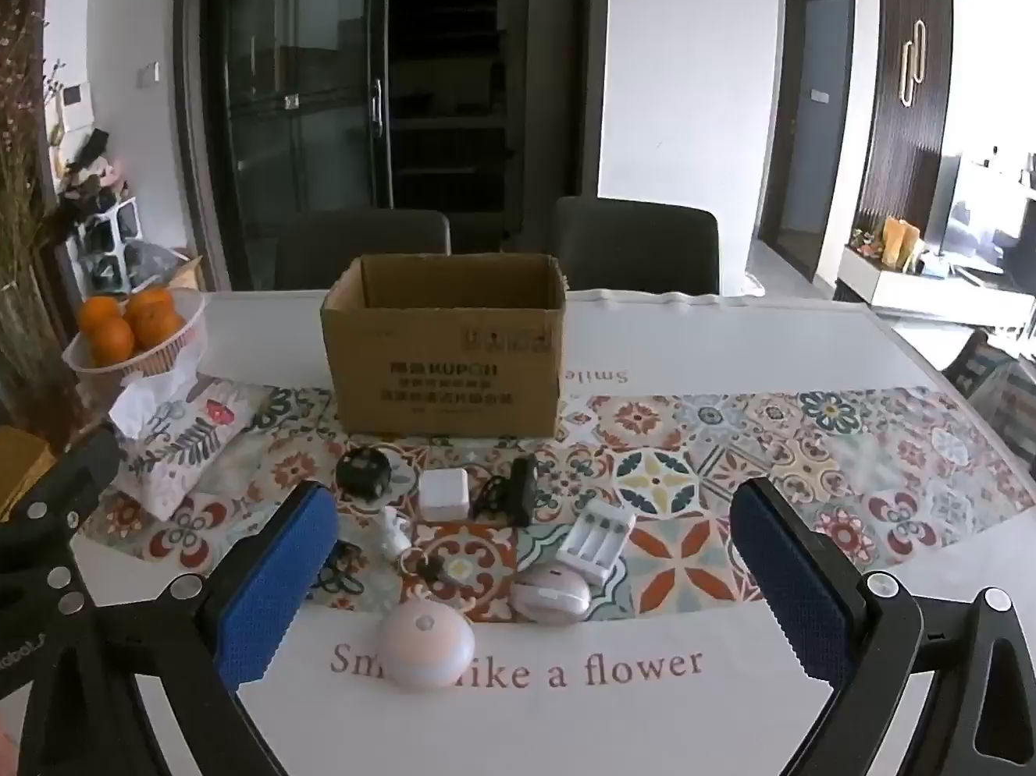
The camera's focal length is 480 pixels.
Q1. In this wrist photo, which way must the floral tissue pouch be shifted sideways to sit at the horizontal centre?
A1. Right.

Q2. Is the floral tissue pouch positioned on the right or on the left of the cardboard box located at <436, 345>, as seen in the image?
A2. Left.

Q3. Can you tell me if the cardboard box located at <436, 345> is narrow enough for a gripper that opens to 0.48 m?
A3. Yes.

